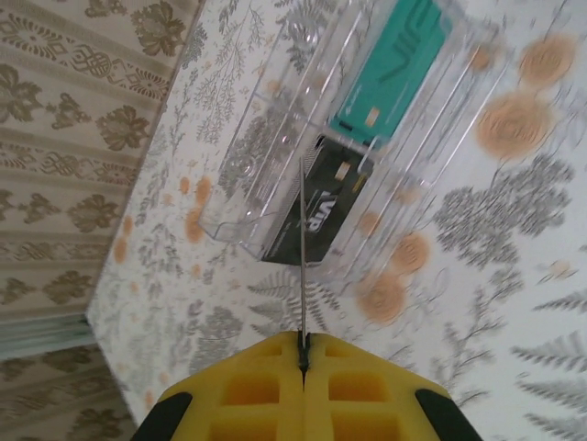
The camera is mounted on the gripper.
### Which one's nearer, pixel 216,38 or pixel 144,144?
Pixel 216,38.

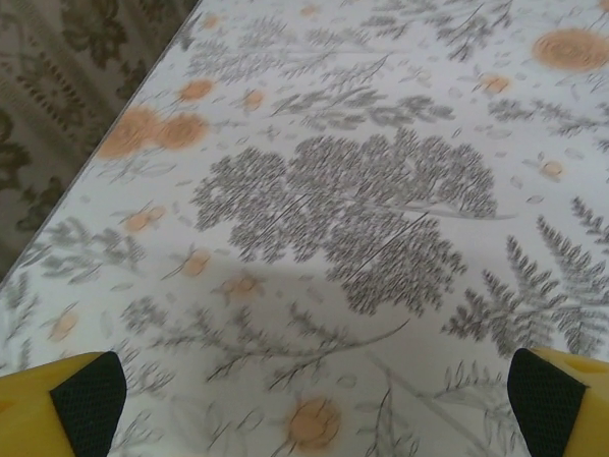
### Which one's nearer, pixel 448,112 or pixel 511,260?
Pixel 511,260.

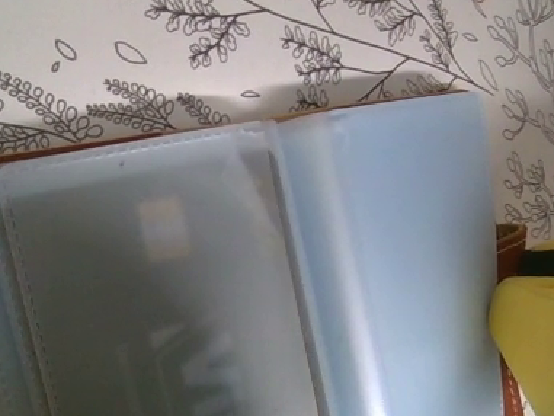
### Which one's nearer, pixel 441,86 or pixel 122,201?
Pixel 122,201.

